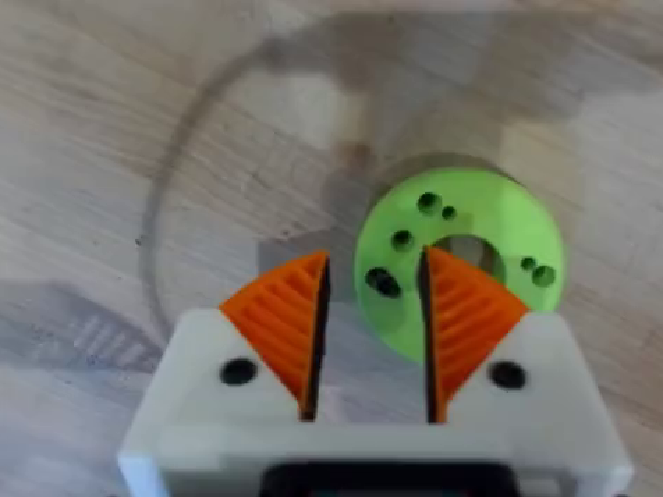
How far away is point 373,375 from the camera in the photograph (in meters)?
0.248

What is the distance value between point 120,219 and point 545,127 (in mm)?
189

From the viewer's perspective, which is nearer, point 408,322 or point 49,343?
point 408,322

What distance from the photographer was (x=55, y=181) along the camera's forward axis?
0.747 feet

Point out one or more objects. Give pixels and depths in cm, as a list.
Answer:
- lime-green disc (485,205): 20.1 cm

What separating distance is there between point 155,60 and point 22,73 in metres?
0.055

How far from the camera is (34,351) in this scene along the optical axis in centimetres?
25.3

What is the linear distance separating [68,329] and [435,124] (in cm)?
19.4

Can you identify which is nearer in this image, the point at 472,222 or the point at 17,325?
the point at 472,222

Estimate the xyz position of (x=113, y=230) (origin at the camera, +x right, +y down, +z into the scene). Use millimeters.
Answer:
(-97, -8, 233)

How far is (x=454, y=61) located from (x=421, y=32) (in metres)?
0.018

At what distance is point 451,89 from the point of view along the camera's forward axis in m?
0.208

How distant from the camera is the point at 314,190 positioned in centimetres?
22.3

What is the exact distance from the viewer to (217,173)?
0.732ft

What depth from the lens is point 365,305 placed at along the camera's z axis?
223 mm

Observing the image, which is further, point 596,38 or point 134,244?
point 134,244

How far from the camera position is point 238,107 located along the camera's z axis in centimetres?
21.5

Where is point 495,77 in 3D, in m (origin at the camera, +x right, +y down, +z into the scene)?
(0.067, -0.071, 0.206)
